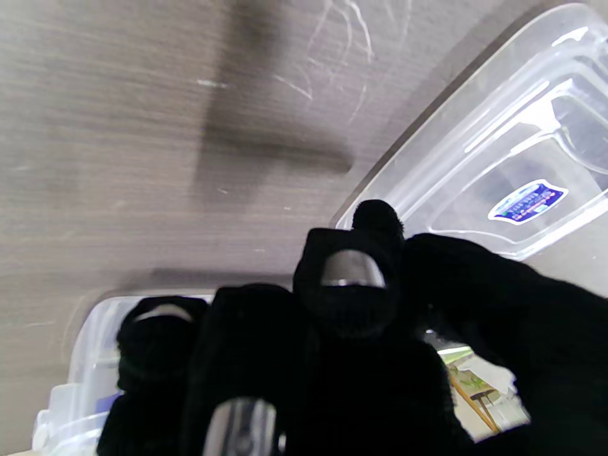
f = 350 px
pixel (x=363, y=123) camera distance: 136 millimeters
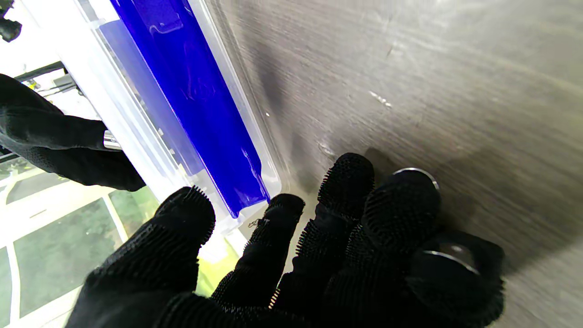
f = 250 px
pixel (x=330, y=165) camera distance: 123 millimeters
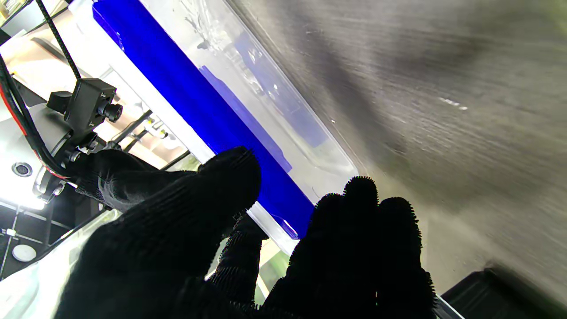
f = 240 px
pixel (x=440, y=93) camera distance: 69 millimeters
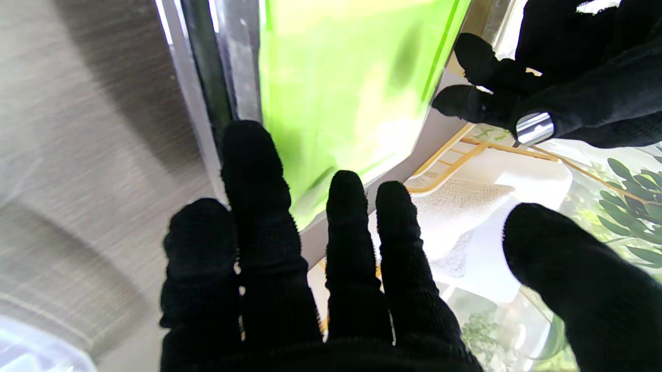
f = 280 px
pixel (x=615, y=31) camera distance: 146 millimeters
